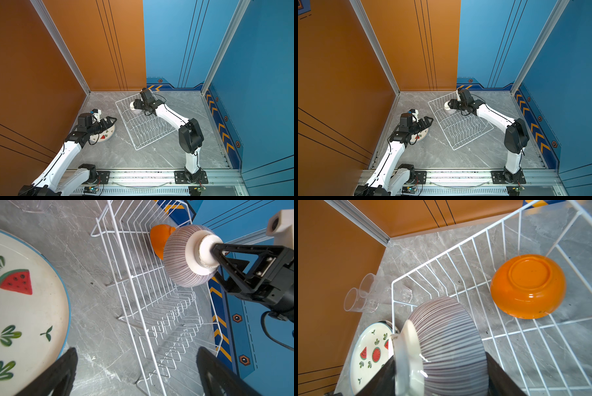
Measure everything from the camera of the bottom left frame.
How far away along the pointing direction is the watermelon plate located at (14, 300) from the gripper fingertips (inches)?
3 inches.
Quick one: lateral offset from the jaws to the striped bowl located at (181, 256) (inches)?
Right 3 inches.
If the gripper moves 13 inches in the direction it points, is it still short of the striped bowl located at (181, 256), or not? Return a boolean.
False
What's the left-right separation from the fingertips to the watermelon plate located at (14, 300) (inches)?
Left 6 inches.
